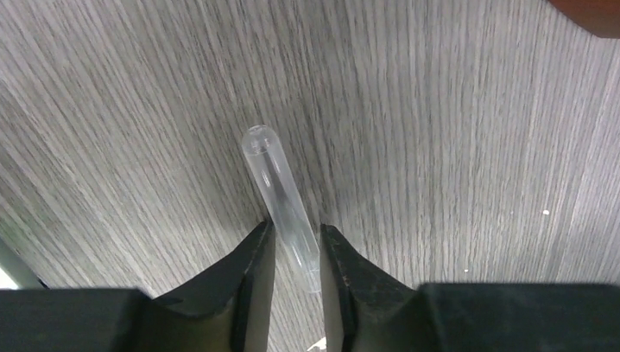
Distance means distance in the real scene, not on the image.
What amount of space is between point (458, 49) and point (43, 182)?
14.6cm

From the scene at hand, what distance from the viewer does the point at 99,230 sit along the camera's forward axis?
135 millimetres

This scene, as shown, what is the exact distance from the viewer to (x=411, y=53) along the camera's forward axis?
0.124 m

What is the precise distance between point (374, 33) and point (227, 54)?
4.6 centimetres

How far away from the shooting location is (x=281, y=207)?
14.3 centimetres

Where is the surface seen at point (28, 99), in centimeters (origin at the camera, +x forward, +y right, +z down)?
(10.8, -8.4, -2.3)

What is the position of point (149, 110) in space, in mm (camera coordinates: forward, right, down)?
(117, -51, -21)

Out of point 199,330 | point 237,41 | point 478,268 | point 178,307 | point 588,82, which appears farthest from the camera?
point 478,268

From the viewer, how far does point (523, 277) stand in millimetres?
197

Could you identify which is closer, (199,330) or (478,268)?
(199,330)

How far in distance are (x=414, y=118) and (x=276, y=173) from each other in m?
0.054

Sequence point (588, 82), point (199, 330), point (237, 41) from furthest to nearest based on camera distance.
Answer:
point (588, 82), point (237, 41), point (199, 330)

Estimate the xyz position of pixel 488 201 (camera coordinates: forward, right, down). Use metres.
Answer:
(0.164, 0.078, 0.011)

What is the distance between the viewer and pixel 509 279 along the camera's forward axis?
196mm

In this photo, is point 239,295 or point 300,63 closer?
point 239,295

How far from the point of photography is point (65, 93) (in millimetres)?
109

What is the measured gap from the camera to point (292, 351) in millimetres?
192

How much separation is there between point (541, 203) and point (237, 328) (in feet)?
0.508

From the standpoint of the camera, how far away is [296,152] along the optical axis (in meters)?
0.134

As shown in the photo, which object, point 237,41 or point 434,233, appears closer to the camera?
point 237,41

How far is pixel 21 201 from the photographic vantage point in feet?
0.404

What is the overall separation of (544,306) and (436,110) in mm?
111
